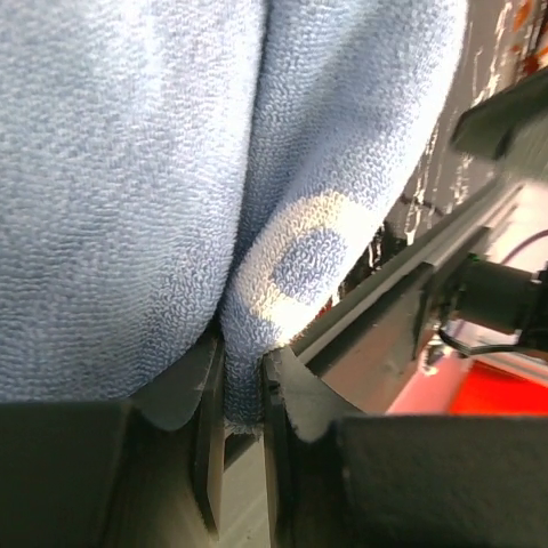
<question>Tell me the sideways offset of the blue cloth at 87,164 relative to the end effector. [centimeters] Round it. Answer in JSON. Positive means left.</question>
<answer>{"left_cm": 3}</answer>
